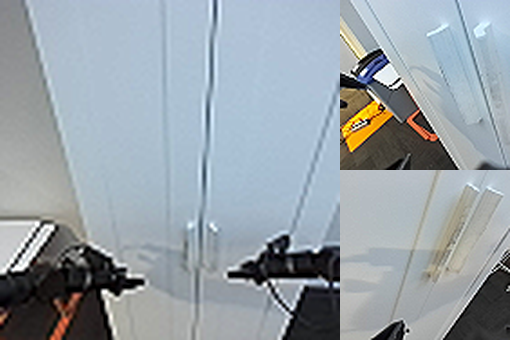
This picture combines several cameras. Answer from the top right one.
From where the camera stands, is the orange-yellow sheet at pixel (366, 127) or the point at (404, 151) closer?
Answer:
point at (404, 151)
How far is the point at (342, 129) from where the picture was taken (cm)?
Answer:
217
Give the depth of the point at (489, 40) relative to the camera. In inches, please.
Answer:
7
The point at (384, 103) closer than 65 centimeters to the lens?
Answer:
nope
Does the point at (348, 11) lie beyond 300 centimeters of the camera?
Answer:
nope
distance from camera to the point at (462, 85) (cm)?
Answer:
28
